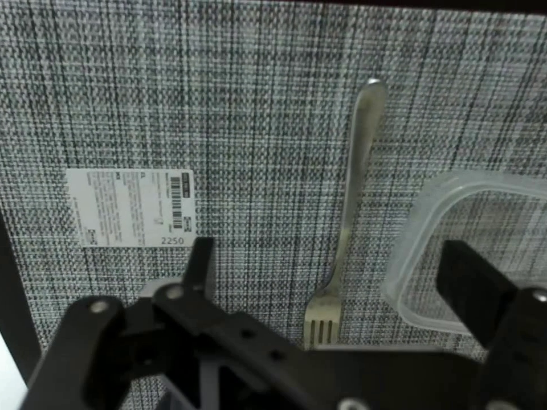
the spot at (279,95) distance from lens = 0.189 meters
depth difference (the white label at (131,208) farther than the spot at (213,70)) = 0.027 meters
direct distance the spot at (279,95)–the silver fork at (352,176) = 0.053 meters
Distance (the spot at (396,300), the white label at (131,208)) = 0.144 meters
